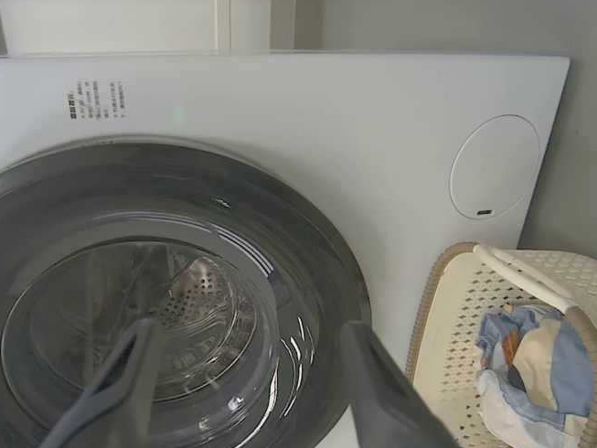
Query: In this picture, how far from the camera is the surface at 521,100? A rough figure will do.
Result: 46 cm
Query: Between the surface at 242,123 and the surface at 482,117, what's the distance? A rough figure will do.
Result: 23 cm
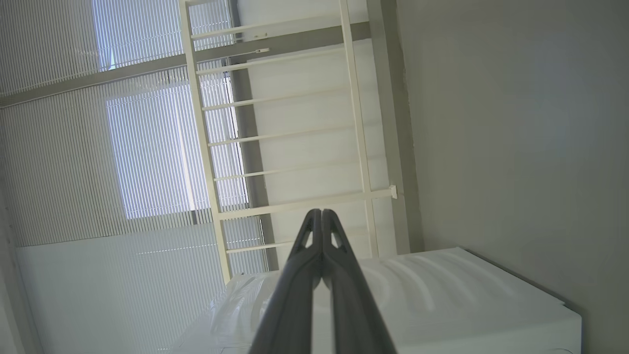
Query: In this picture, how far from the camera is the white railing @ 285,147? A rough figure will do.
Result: 117 cm
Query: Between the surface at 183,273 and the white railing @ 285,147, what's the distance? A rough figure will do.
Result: 84 cm
